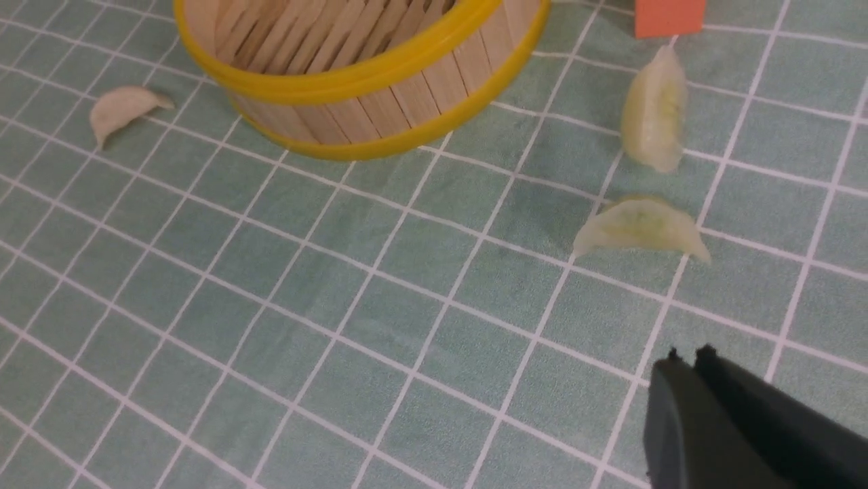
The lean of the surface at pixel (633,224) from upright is 25°.
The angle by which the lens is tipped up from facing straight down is 31°.
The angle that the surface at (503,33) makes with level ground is 88°.
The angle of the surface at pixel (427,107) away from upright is 1°.
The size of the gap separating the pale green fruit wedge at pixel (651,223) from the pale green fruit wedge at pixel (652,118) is 3.1 centimeters.
